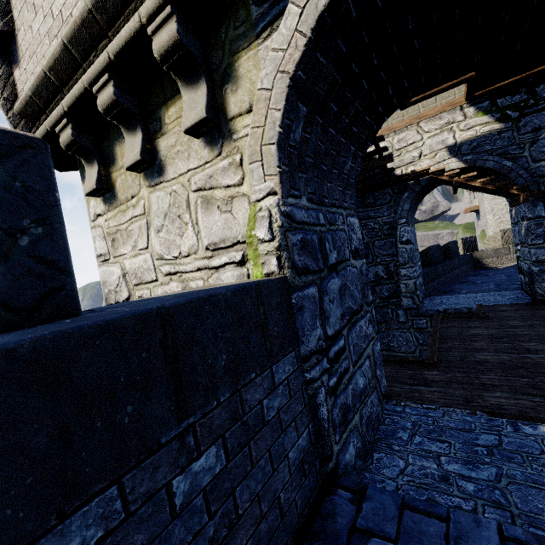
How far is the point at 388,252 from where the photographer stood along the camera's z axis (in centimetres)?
928

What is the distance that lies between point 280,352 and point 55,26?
408cm

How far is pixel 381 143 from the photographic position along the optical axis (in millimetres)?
9008

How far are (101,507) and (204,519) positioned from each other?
53 cm

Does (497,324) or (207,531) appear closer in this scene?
(207,531)

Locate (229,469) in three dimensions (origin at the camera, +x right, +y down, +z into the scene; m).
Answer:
(-0.22, 1.00, 1.39)

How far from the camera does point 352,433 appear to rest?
106 inches

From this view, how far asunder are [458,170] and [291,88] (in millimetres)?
7038

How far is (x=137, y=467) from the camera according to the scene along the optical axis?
1.02 m

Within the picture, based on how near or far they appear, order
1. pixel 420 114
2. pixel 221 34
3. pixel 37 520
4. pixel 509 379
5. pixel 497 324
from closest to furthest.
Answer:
pixel 37 520 → pixel 221 34 → pixel 509 379 → pixel 497 324 → pixel 420 114

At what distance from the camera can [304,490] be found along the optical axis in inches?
75.7

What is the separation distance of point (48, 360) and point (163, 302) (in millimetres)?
556

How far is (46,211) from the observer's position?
1.42m

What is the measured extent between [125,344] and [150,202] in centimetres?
251

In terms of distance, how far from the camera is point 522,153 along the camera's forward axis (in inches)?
284

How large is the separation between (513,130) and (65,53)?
978cm

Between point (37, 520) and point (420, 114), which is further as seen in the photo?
point (420, 114)

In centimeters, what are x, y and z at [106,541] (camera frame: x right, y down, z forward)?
(-56, 90, 91)

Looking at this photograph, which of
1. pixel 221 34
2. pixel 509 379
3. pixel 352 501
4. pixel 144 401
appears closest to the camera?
pixel 144 401

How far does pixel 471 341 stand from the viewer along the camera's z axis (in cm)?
557

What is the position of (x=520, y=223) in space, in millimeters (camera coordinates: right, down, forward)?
(7120, -1405, 7816)

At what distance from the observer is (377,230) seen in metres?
9.39
